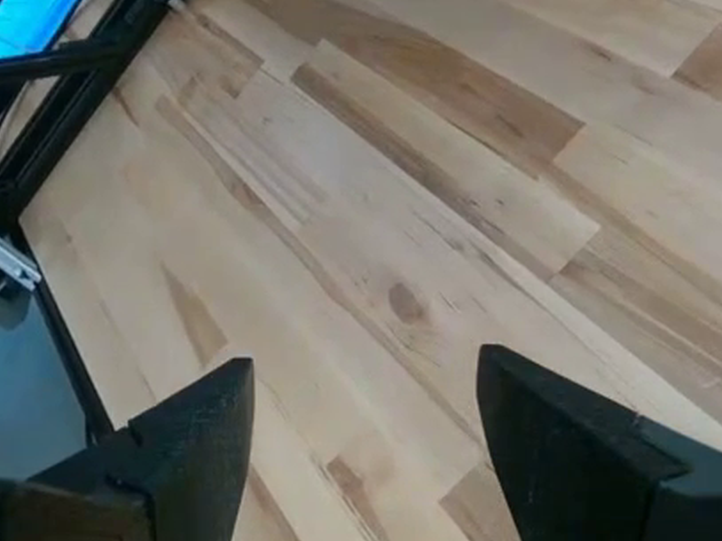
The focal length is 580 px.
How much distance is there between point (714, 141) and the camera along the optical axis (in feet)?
1.06

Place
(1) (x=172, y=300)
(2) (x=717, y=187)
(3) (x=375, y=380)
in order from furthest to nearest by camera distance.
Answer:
(1) (x=172, y=300) → (3) (x=375, y=380) → (2) (x=717, y=187)

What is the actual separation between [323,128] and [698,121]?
0.25 metres

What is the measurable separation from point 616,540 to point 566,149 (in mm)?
325

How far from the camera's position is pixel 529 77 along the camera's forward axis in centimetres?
38.5

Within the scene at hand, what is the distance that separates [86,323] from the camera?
0.53 meters

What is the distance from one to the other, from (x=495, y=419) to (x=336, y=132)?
379 mm

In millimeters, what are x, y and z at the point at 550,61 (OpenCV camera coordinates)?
(120, -134, 381)

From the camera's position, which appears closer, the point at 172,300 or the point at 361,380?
the point at 361,380

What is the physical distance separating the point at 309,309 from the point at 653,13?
0.28m

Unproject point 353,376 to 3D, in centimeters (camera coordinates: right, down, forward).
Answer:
(-0.6, 7.1, 38.3)

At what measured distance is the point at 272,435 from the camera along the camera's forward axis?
399 mm

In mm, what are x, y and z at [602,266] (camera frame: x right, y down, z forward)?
(132, -2, 331)

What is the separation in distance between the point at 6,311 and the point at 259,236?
1075 mm

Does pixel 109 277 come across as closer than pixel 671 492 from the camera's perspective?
No

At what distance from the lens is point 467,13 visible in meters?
0.42

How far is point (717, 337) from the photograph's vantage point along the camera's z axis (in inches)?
11.71

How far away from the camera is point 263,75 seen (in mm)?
506

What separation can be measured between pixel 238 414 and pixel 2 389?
2.23m

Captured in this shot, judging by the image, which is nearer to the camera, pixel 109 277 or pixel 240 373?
pixel 240 373

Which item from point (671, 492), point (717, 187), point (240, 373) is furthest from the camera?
point (717, 187)

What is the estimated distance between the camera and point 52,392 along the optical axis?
5.781 ft

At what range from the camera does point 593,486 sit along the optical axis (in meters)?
0.07
